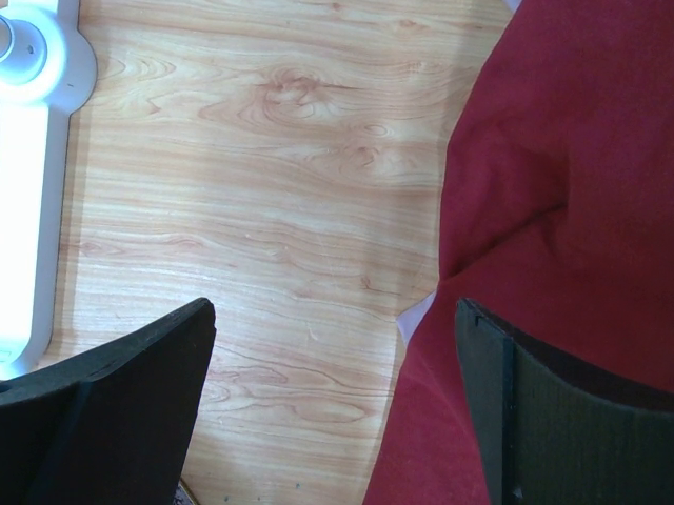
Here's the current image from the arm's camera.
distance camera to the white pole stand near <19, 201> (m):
0.270
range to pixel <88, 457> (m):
0.080
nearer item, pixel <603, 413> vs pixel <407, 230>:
pixel <603, 413>
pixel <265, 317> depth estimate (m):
0.281
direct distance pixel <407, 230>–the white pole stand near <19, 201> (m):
0.230
